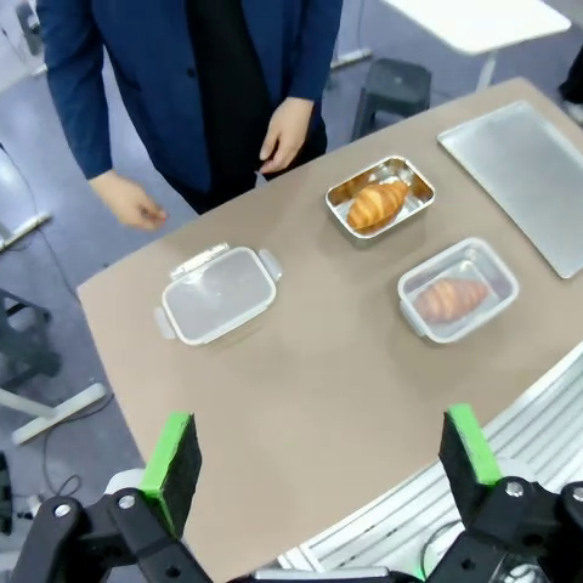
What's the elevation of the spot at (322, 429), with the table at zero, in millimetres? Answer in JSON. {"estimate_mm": 0}
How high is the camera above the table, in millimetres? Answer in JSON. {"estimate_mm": 693}
